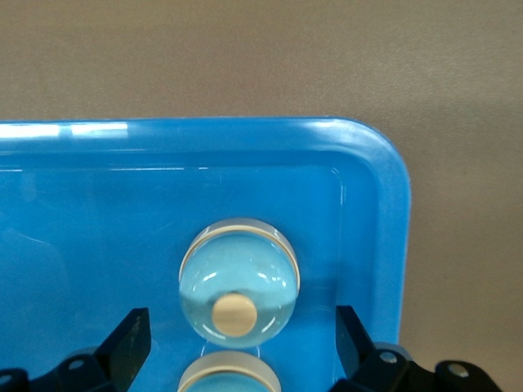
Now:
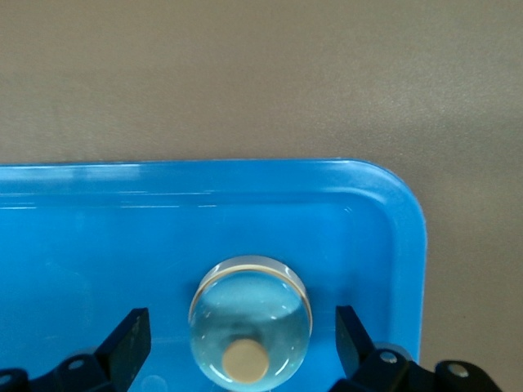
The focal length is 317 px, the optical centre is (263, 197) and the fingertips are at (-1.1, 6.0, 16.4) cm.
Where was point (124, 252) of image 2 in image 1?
[111, 216]
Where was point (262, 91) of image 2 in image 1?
[251, 52]
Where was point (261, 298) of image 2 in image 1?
[250, 257]
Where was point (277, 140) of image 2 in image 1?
[266, 102]
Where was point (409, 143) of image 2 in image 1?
[397, 106]
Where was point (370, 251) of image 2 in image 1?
[356, 213]
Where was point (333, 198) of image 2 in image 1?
[320, 158]
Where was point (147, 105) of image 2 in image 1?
[134, 66]
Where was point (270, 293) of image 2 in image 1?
[259, 252]
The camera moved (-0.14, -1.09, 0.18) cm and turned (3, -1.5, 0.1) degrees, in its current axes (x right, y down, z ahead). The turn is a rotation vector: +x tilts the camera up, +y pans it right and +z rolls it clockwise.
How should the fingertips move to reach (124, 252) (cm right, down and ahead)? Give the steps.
In image 1: (111, 216)
Lens distortion: small, but the parallax is too slight for a reliable depth
Estimated depth: about 17.1 cm
Right of the camera = (x - centre x) * depth / focal length = (124 - 263) * 17.1 / 317 = -7.5 cm
Down from the camera = (y - centre y) * depth / focal length = (252 - 197) * 17.1 / 317 = 3.0 cm
Offset = (right, down, depth) - fingertips = (-7.5, 3.0, 17.1) - (-1.1, 6.0, 16.4) = (-6.4, -3.0, 0.7) cm
Is that point where the fingertips would close? no
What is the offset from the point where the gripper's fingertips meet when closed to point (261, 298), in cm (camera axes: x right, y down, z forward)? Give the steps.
In image 1: (250, 257)
Lens distortion: small
With the camera's turn undone = (250, 257) rotated by (-3, 1.5, -0.1) degrees = (258, 274)
Disparity in y = 274 - 298 = -24 px
Pixels from centre = 274 - 197 = 77 px
Depth = (focal length * move down - pixels from centre * move ahead) / disparity = (317 * (-1.09) - 77 * 0.18) / (-24) = (-345.53 - 13.86) / (-24) = -359.39 / (-24) = 15.0 cm
Right of the camera = (x - centre x) * depth / focal length = (261 - 263) * 15.0 / 317 = -0.1 cm
Down from the camera = (y - centre y) * depth / focal length = (298 - 197) * 15.0 / 317 = 4.8 cm
Offset = (right, down, depth) - fingertips = (-0.1, 4.8, 15.0) - (-1.1, 6.0, 16.4) = (1.0, -1.2, -1.4) cm
Is that point where the fingertips would close? maybe
